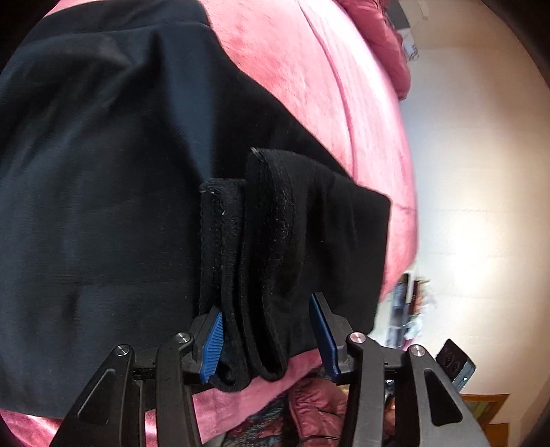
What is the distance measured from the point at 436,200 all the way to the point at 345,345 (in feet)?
6.514

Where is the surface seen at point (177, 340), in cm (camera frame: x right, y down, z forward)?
(-3.6, 3.9, 6.9)

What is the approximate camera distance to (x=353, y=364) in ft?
0.201

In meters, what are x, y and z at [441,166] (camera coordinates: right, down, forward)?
(1.471, -0.636, 1.305)

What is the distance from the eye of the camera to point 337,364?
62 millimetres

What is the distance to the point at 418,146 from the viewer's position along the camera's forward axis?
55.94 inches

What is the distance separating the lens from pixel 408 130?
1462 mm

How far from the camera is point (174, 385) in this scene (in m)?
0.045

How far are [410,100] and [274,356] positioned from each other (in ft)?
7.793

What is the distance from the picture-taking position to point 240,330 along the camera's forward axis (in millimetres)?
113

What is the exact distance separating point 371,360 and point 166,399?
6.4cm

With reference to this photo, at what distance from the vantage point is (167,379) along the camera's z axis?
47 millimetres

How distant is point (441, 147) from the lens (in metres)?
1.268

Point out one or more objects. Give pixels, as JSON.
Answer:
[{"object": "pink bed cover", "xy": [309, 68]}, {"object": "red quilt", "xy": [385, 37]}]

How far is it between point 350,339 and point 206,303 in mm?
85
